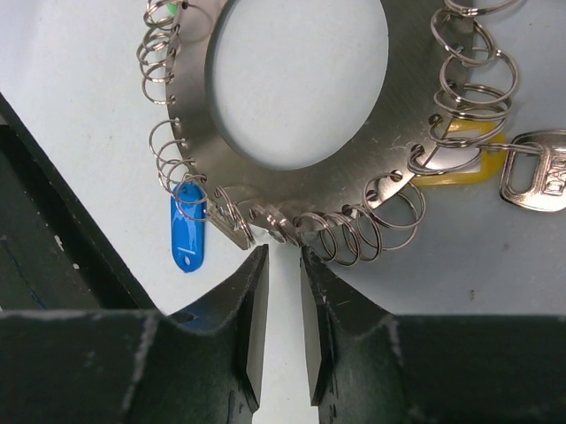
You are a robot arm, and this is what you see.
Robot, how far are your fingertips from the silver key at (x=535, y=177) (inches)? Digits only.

3.8

